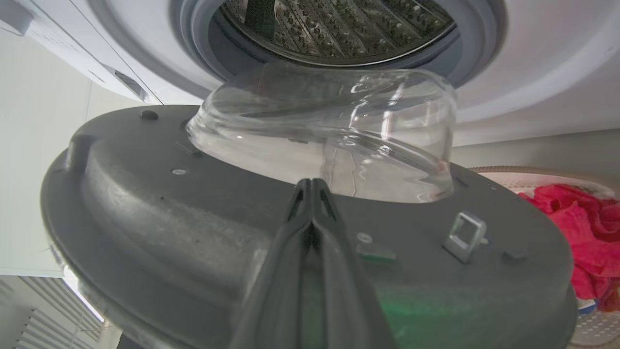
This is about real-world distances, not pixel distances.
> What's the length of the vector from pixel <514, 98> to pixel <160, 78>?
That's roughly 0.484 meters.
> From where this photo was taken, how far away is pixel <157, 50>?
Close to 0.273 meters.
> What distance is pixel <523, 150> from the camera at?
About 0.457 meters from the camera.
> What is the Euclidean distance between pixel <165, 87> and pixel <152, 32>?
approx 0.164 meters
